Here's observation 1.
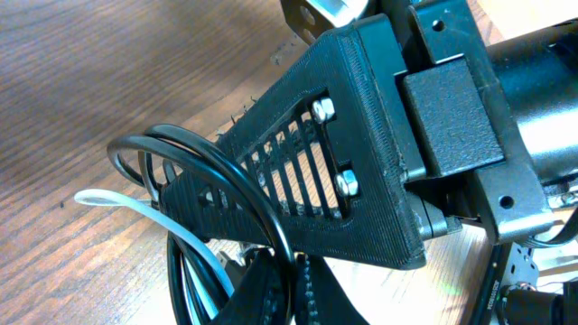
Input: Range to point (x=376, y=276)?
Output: ~0.350 m
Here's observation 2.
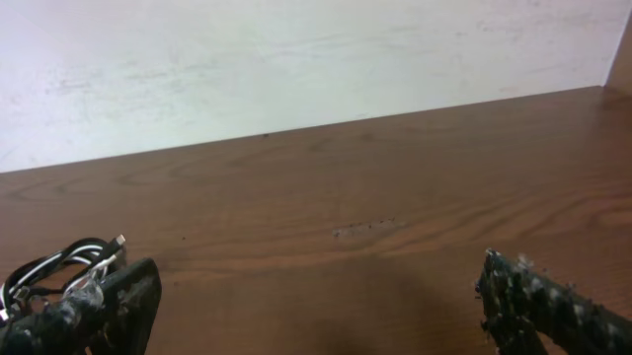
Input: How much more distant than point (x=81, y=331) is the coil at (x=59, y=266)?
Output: ~0.302 m
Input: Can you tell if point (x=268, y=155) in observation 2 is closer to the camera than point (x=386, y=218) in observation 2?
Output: No
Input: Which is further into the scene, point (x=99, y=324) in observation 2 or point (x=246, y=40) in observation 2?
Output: Point (x=246, y=40) in observation 2
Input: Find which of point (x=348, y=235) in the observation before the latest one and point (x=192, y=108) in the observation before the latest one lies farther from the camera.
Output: Point (x=192, y=108) in the observation before the latest one
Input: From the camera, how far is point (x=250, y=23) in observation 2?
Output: ~0.520 m
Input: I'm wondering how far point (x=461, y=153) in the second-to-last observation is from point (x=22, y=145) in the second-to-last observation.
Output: ~0.304 m
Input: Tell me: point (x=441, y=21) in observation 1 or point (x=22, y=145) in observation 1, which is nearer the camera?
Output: Point (x=441, y=21) in observation 1
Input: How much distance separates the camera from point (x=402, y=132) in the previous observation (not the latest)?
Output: ~0.074 m
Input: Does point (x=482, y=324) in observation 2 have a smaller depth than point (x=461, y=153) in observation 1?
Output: No
